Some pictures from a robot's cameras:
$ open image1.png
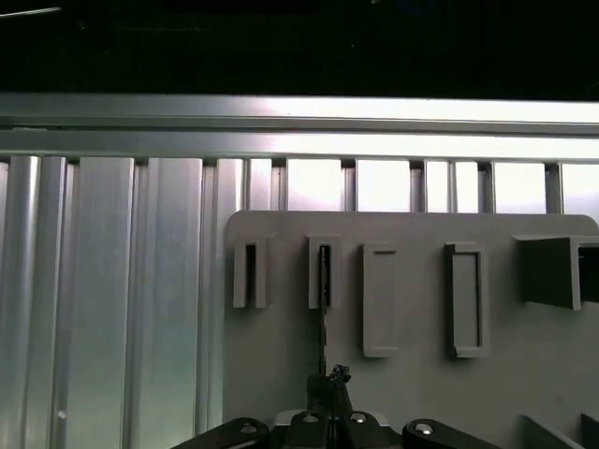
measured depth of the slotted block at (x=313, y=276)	181 mm
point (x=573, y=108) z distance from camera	216 mm
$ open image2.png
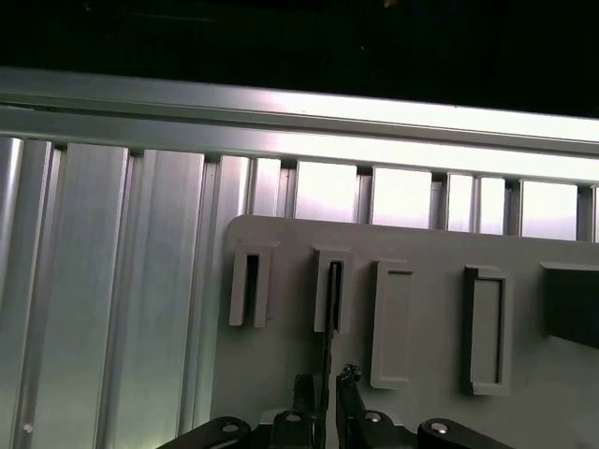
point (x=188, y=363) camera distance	183 mm
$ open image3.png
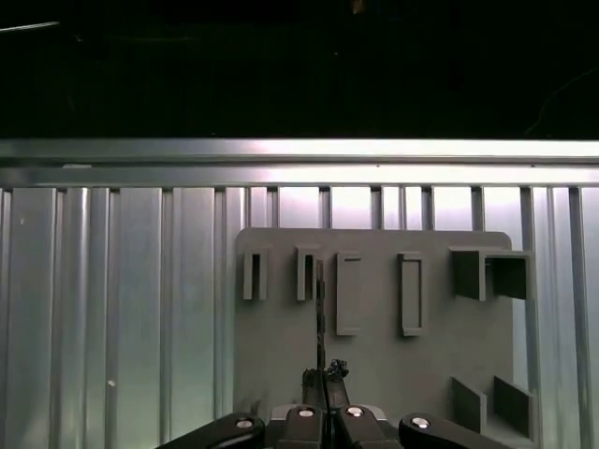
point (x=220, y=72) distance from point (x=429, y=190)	888 mm
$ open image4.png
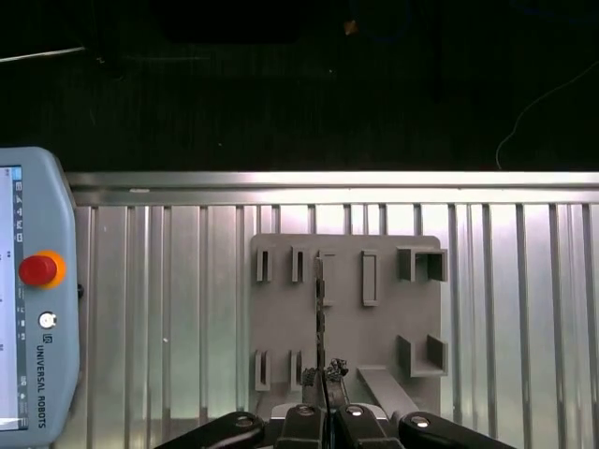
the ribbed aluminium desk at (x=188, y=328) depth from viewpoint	401 mm
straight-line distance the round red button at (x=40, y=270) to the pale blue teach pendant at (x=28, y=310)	52 mm
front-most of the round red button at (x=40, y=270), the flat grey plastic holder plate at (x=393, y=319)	the round red button
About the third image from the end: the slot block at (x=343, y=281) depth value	162 mm
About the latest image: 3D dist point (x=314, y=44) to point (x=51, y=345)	1207 mm
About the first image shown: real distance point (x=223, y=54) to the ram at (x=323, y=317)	1032 mm
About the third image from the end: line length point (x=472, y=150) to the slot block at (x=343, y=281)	103 mm
